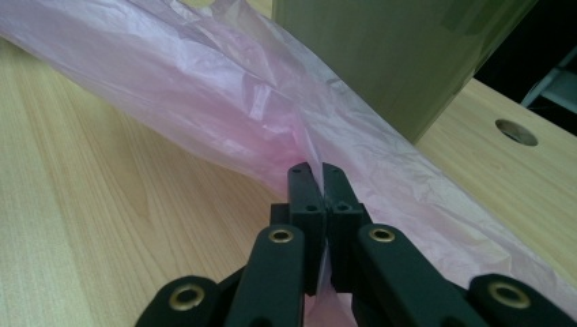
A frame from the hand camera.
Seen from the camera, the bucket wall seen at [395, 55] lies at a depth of 7.3 inches.
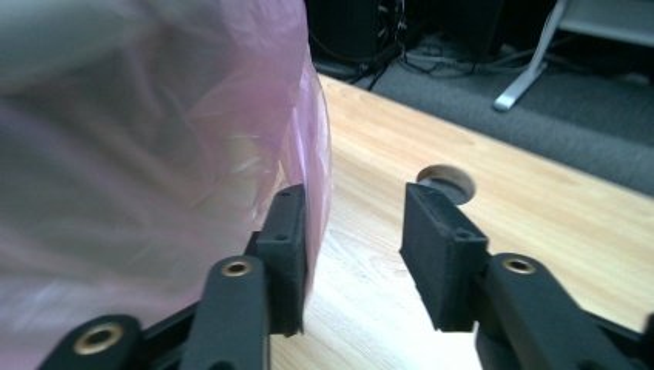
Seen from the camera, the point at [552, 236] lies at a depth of 9.8 inches.
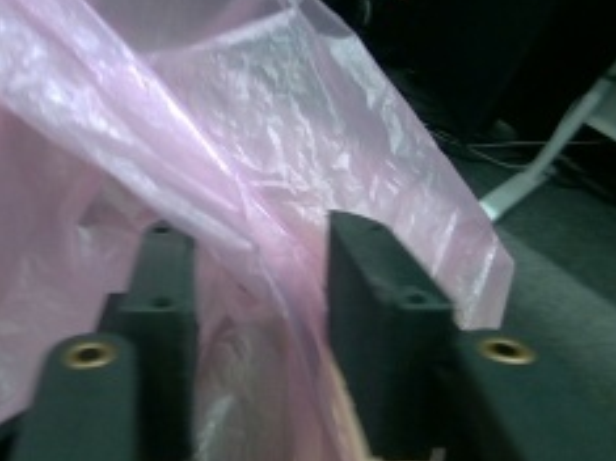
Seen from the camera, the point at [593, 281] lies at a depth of 64.0 inches.
